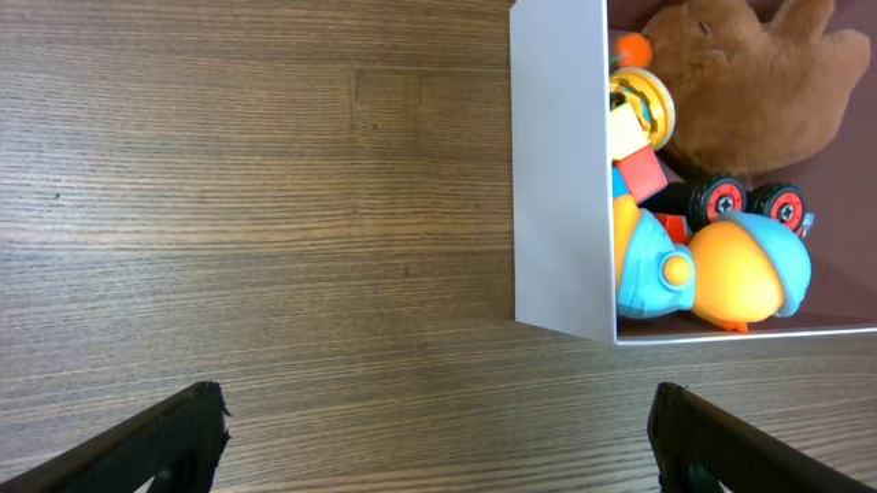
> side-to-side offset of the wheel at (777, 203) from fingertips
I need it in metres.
right: 0.180m
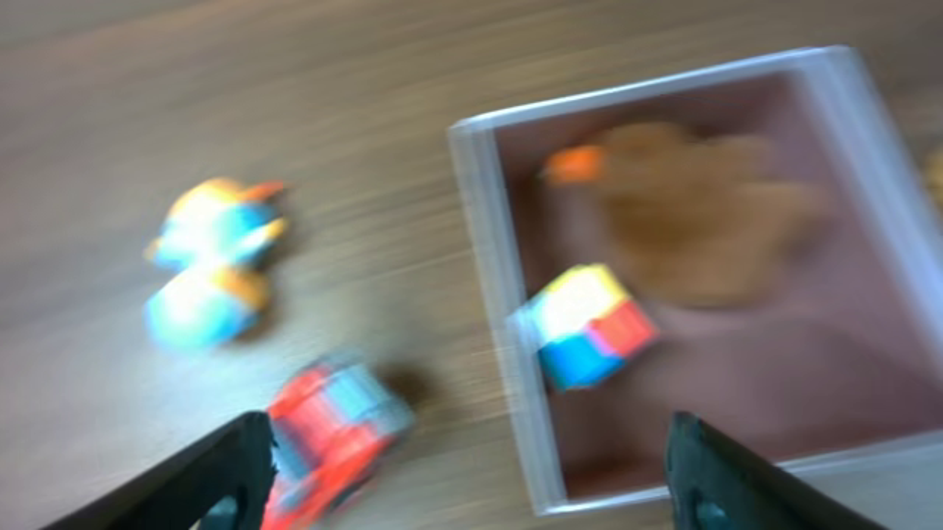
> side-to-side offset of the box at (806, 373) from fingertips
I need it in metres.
right: 0.197m
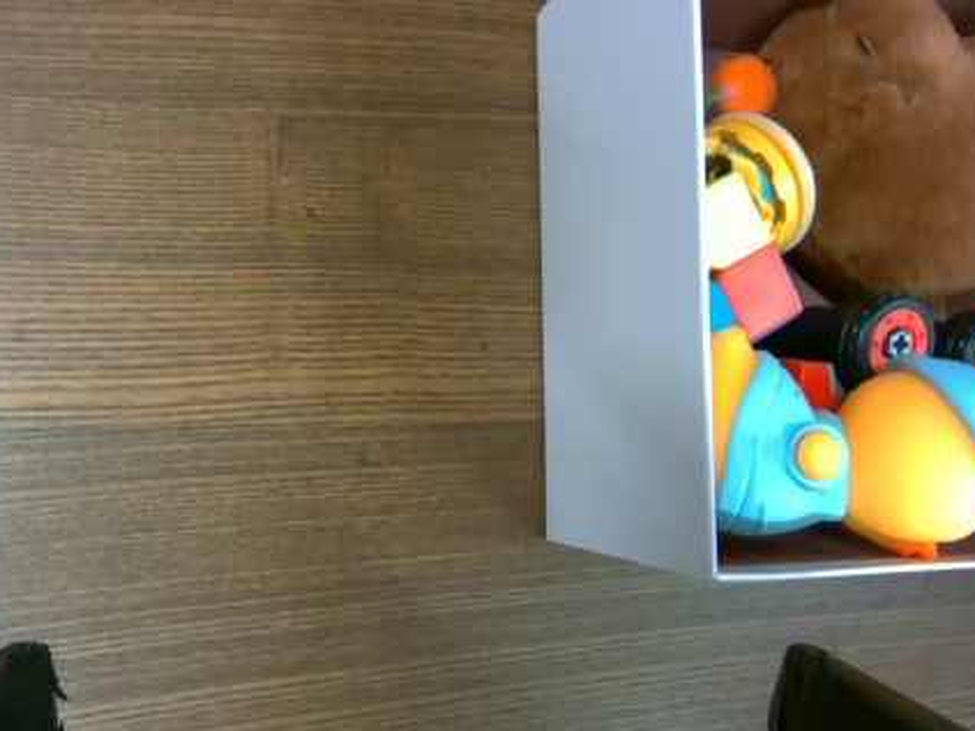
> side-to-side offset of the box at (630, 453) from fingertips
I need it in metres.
right: 0.058m
